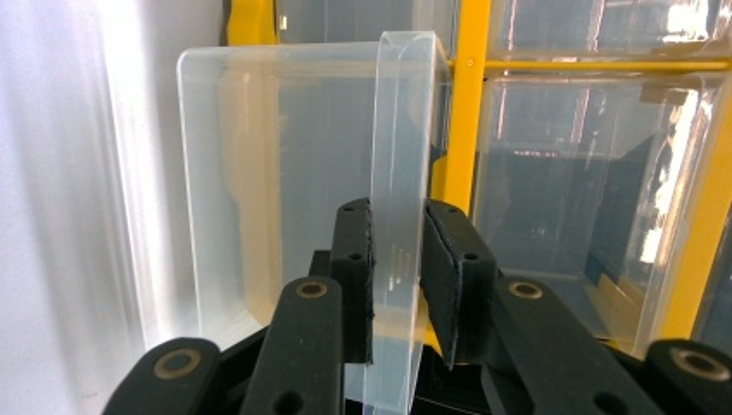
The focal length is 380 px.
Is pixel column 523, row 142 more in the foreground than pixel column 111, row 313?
no
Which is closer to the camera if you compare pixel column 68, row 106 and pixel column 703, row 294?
pixel column 68, row 106
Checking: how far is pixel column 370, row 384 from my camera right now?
approximately 9.2 cm
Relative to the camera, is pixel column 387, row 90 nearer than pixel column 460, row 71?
yes
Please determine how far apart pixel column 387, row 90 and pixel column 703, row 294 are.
approximately 16.4 cm
